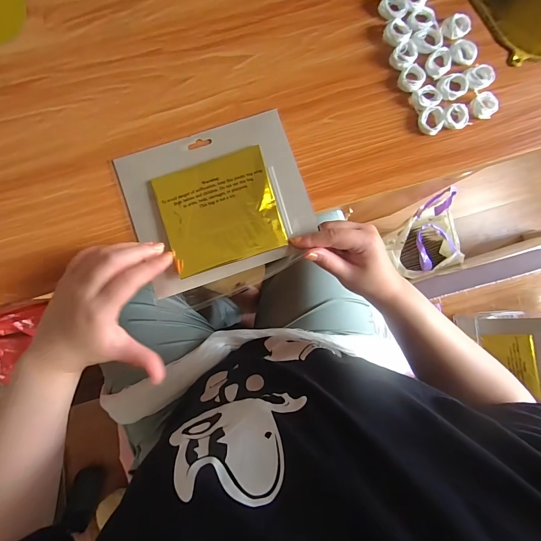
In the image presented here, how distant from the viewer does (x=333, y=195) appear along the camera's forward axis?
0.353 metres

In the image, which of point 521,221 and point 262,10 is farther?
point 521,221

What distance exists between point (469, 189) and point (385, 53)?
994mm

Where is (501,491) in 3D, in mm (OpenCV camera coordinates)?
(132, 127, 190)

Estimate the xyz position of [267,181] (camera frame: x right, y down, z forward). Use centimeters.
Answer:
(-0.4, -10.0, 34.4)

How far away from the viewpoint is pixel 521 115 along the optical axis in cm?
36.8

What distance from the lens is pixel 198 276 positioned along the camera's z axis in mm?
334

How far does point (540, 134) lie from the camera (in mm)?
369

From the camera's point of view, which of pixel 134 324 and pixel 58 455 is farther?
pixel 134 324

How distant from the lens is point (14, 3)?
1.083ft

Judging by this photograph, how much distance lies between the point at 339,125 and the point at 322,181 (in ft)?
0.224

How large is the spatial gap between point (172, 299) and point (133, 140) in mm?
333

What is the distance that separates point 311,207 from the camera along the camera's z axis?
0.346 metres

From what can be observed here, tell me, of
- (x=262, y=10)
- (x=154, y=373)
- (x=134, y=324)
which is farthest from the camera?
(x=134, y=324)

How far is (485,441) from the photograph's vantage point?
22.8 centimetres

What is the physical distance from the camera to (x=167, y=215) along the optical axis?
12.95 inches

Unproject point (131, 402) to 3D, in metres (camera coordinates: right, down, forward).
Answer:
(-0.226, 0.213, 0.501)

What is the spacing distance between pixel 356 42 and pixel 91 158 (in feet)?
1.107

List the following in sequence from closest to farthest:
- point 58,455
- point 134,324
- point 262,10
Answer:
1. point 58,455
2. point 262,10
3. point 134,324

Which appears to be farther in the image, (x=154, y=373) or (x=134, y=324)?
(x=134, y=324)

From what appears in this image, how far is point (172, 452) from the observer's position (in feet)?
0.856

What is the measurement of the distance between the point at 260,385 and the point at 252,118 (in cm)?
30.4

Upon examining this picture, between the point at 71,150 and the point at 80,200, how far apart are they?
5.8 centimetres
